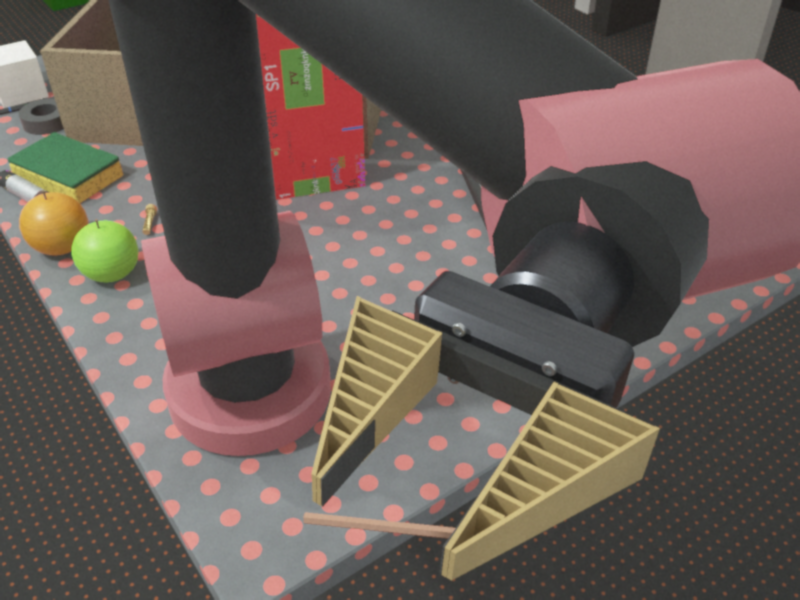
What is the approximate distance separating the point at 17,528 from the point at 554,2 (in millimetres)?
3076

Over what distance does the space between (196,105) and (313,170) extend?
45.0 cm

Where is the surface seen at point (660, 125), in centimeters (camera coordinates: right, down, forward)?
(10.5, -7.0, 33.4)

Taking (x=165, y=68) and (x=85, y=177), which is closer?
(x=165, y=68)

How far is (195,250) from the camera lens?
55.8 centimetres

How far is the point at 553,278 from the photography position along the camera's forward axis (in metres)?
0.292

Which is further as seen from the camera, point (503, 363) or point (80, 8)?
point (80, 8)

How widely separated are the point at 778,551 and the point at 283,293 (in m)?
1.414

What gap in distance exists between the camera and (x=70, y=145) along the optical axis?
978mm

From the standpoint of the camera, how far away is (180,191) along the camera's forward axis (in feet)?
1.719

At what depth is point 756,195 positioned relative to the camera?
13.33 inches

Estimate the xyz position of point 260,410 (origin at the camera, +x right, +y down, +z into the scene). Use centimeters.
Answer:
(-11.1, 8.8, 65.8)

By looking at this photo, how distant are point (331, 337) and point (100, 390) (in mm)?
208

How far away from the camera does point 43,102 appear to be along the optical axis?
1.074 m

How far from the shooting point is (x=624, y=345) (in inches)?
10.92

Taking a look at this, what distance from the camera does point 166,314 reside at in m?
0.578

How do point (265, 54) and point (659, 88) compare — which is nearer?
point (659, 88)

